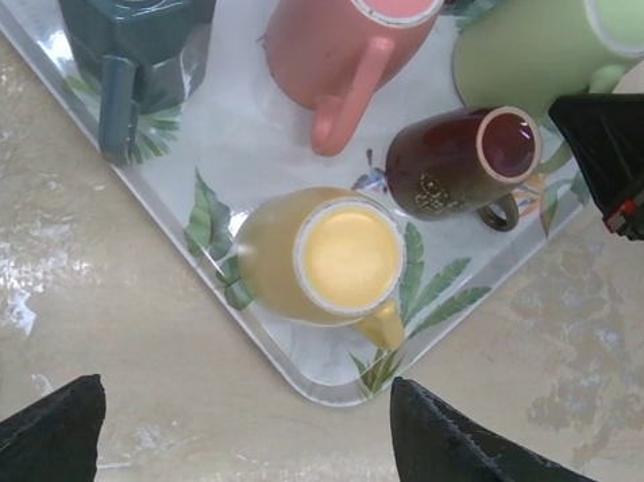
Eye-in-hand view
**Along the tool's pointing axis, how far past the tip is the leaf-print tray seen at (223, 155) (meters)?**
0.226 m

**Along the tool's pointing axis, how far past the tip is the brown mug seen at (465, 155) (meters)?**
0.184 m

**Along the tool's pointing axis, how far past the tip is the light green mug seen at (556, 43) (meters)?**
0.233 m

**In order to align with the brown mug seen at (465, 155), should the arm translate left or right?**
Right

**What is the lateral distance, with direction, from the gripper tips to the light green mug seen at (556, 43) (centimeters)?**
Right by 16.3 cm

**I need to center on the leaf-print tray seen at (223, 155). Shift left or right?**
Left

